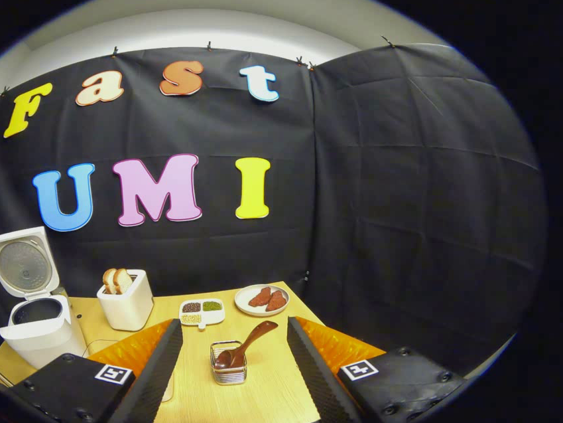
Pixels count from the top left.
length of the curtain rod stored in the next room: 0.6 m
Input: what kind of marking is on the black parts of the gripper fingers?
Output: each one has a square black and white marker on it.
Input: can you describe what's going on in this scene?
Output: a gripper is pointed at a light wooden table holding a white toaster with bread in it, a white appliance with its lid up, a small divided dish, a plate of brownish-red food and a little wire basket with a brown spoon. behind the table hangs a black cloth with big colorful letters on it. the view is round and fisheye-like, with dark corners.
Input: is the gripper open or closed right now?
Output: it's open
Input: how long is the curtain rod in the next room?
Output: the curtain rod is 0.6 m long.
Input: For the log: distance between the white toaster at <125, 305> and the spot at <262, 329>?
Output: Roughly 0.412 m
